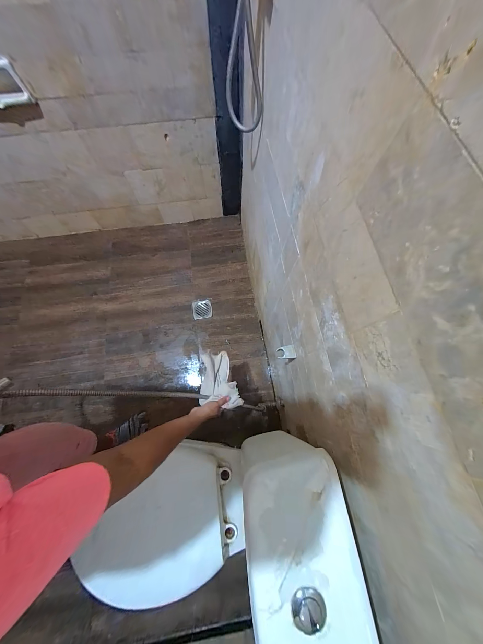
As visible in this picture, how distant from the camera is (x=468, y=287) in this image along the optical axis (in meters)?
0.156

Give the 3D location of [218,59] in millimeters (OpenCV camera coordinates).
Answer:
(-81, -939, 744)

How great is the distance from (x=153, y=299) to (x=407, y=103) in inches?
49.54

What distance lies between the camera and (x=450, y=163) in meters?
0.159

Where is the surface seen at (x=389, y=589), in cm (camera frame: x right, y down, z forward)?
(21.6, 39.2, 30.5)

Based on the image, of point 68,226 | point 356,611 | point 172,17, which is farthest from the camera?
point 68,226

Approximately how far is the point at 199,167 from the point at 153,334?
924 millimetres

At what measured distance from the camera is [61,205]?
1.157 meters

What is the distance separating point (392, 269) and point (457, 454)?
17.9 centimetres

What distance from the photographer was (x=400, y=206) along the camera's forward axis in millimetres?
206

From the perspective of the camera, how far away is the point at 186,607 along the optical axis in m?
0.878

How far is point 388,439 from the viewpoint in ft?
0.870

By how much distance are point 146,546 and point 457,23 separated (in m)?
1.010

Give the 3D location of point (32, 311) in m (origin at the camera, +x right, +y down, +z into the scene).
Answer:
(-1.166, -0.058, 1.162)

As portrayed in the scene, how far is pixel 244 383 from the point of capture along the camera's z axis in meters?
1.114

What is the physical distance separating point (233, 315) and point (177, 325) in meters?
0.320

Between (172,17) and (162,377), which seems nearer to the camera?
(172,17)

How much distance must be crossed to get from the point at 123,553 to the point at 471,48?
1.018 meters

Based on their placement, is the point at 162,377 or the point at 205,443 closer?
the point at 205,443

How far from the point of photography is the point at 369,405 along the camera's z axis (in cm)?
29.6

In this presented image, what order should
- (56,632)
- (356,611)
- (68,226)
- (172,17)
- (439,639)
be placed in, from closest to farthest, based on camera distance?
1. (439,639)
2. (356,611)
3. (172,17)
4. (56,632)
5. (68,226)

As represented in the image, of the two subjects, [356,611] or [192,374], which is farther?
[192,374]

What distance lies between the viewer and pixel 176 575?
55.1 cm
